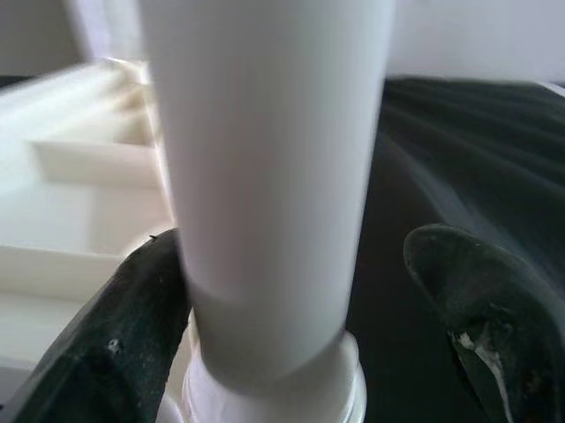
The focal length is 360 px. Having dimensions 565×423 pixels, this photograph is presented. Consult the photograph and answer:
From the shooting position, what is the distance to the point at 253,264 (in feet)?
0.189

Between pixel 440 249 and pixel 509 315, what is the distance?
2.2 cm

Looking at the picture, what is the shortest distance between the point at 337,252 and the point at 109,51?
54.6 centimetres

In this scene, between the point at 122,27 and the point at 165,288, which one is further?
the point at 122,27

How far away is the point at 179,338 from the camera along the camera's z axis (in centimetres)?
7.1

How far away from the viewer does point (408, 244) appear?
92mm

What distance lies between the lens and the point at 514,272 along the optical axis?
0.209ft

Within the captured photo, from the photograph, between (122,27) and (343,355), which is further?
(122,27)

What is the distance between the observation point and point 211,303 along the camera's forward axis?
0.217 ft

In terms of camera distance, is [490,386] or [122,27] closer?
[490,386]

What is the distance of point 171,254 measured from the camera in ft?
0.238

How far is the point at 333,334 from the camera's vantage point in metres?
0.072

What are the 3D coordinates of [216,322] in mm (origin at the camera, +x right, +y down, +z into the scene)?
(-12, 22, 68)

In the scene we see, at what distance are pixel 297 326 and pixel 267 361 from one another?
10 mm

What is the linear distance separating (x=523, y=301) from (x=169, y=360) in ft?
0.208

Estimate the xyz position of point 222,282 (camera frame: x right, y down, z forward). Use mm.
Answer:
(-10, 13, 62)

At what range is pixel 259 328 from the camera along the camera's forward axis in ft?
0.211

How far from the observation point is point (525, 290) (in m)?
0.061

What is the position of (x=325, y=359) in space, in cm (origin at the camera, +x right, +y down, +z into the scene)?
(0.9, 3.1, 7.2)
